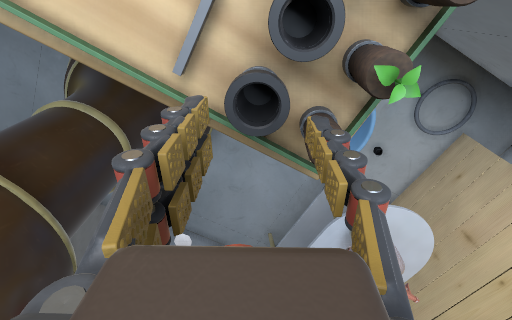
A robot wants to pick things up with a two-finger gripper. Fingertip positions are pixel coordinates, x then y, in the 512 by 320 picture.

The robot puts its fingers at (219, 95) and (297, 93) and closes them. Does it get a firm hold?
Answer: Yes

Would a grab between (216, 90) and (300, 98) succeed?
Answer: Yes

